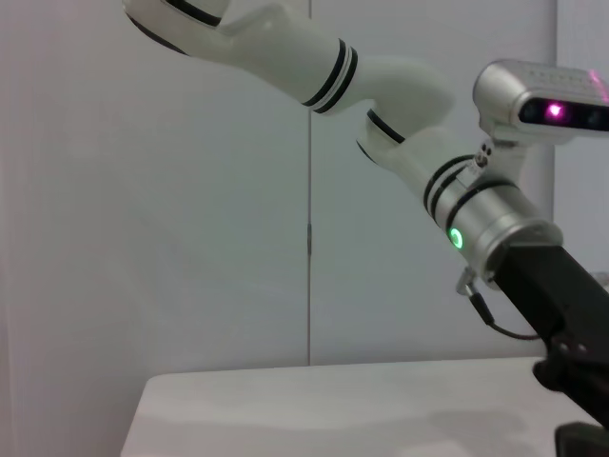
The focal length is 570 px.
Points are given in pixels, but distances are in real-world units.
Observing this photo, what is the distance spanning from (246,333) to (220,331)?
0.114 feet

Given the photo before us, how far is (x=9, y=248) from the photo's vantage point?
0.685 meters

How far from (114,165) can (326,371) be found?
0.377m

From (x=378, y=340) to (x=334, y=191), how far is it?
21.5 cm

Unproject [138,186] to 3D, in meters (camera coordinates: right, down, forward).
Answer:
(-0.210, -0.054, 0.705)

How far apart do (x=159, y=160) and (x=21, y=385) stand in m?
0.321

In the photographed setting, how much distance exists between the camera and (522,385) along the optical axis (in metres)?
0.736

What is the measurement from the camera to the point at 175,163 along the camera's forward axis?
2.327ft

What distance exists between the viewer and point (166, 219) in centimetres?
71.7

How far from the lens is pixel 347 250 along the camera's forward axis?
0.767m

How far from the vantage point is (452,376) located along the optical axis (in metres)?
0.756

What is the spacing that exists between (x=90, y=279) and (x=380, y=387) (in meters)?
0.379

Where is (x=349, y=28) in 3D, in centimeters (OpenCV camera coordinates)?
(4.9, -25.5, 73.0)

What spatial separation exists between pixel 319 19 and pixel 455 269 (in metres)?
0.379

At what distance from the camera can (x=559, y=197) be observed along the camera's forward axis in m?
0.825

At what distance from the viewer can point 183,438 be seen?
0.568 metres

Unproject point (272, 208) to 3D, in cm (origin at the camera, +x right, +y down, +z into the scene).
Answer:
(-5.0, -2.8, 74.0)

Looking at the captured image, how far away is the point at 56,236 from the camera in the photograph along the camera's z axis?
0.694 meters
